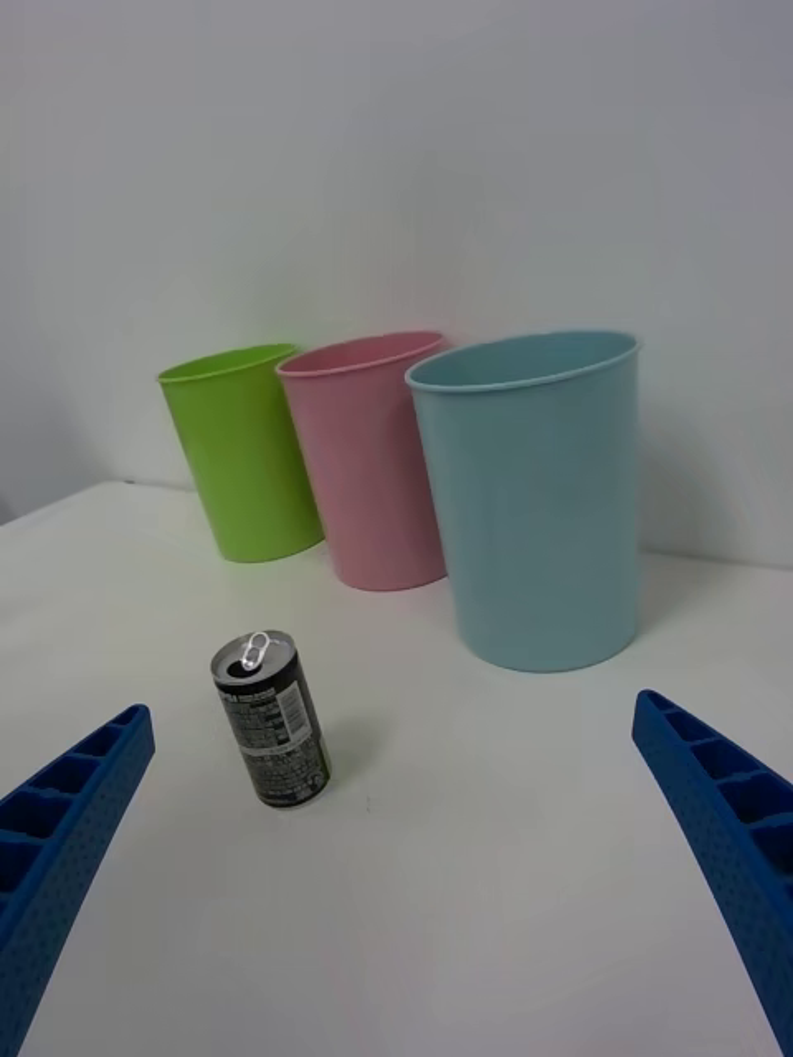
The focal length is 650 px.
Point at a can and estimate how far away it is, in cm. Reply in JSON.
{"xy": [265, 696], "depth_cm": 37.6}
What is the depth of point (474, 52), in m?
0.516
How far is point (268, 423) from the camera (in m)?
0.692
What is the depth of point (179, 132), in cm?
72.6
